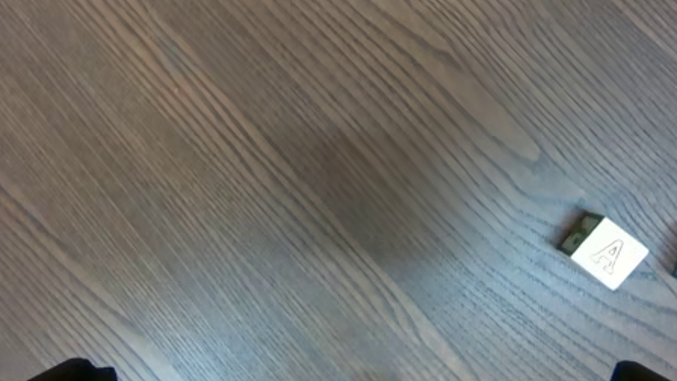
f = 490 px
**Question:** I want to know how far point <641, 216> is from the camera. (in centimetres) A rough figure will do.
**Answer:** approximately 29 centimetres

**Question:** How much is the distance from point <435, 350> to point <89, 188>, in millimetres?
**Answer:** approximately 267 millimetres

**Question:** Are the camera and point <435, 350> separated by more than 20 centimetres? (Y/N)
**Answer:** Y

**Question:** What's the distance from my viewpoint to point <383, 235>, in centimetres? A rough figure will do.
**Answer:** approximately 32 centimetres

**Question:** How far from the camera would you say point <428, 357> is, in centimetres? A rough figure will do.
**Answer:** approximately 32 centimetres

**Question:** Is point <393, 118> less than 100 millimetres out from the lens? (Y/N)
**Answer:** N

